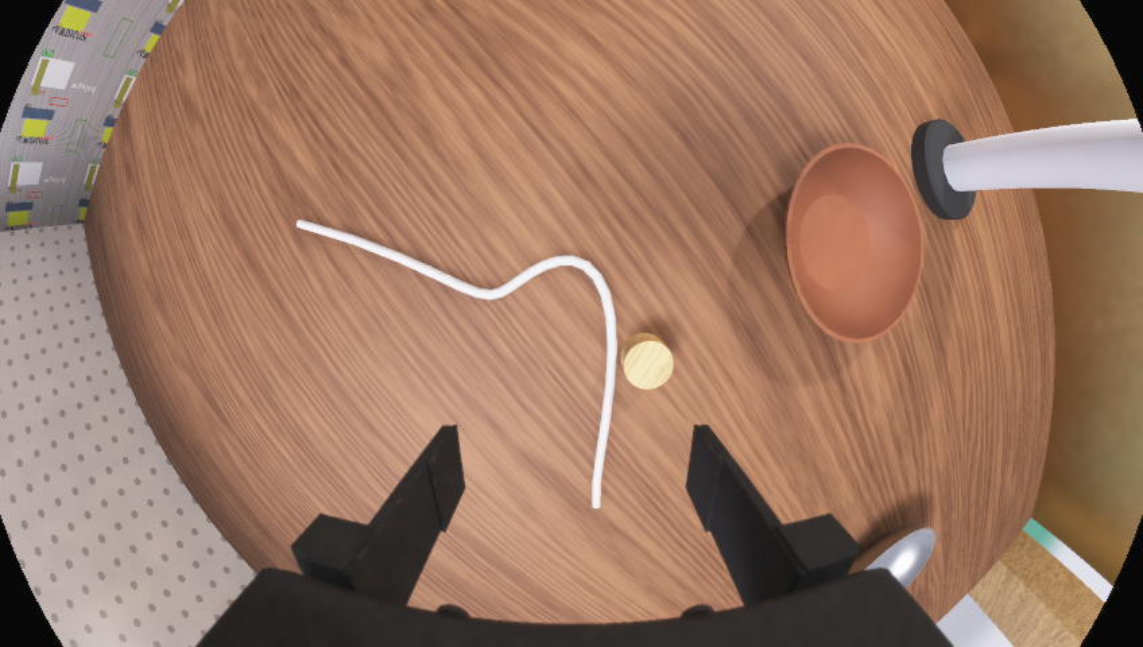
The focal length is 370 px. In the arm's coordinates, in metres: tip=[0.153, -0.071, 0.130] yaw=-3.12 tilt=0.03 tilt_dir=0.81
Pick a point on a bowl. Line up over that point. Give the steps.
Bowl: at (853, 243)
Going straight down, the gripper lands at: (579, 350)
Offset right in the image: about 0.200 m
Offset up in the image: about 0.078 m
Image right, in the arm's axes = (cos(yaw), sin(yaw)) = (cos(-3.12), sin(-3.12)) = (-1.000, -0.022)
Image up, in the arm's axes = (-sin(yaw), cos(yaw)) = (0.022, -1.000)
Move = offset right * image right + offset up * image up = 0.200 * (-1.000, -0.022) + 0.078 * (0.022, -1.000) = (-0.198, -0.082) m
Target = tip + move = (0.153, -0.071) + (-0.198, -0.082) = (-0.045, -0.153) m
Length of the move = sqrt((-0.198)^2 + (-0.082)^2) = 0.214 m
Lined up to begin with (within 0.02 m)? 0.214 >= 0.02, so no
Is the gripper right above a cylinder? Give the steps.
Cylinder: at (646, 360)
Going straight down, the gripper lands at: (579, 350)
Offset right in the image: about 0.039 m
Offset up in the image: about -0.001 m
Image right, in the arm's axes = (cos(yaw), sin(yaw)) = (cos(-3.12), sin(-3.12)) = (-1.000, -0.022)
Image up, in the arm's axes = (-sin(yaw), cos(yaw)) = (0.022, -1.000)
Move = offset right * image right + offset up * image up = 0.039 * (-1.000, -0.022) + (-0.001) * (0.022, -1.000) = (-0.039, 0.000) m
Target = tip + move = (0.153, -0.071) + (-0.039, 0.000) = (0.114, -0.071) m
Length of the move = sqrt((-0.039)^2 + 0.000^2) = 0.039 m
Lined up (within 0.02 m)? 0.039 >= 0.02, so no
